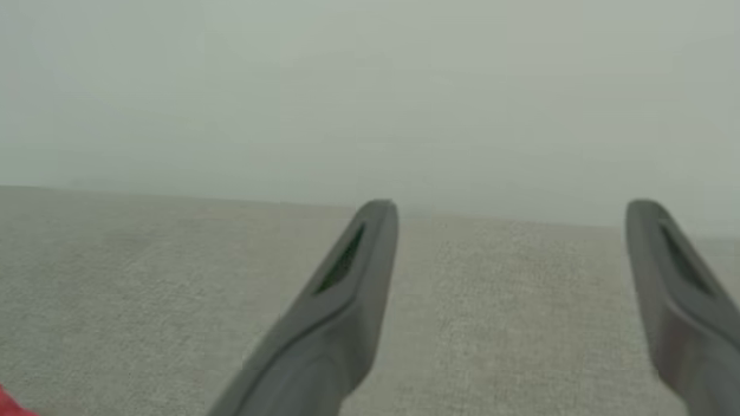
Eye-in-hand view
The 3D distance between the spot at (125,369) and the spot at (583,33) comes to forty-eight centimetres.
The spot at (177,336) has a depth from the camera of thirty-six centimetres.
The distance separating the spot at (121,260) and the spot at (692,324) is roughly forty-five centimetres.
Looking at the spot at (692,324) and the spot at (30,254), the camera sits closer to the spot at (692,324).
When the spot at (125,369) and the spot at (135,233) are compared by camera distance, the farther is the spot at (135,233).
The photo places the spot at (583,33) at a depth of fifty-five centimetres.
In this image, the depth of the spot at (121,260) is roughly forty-six centimetres.
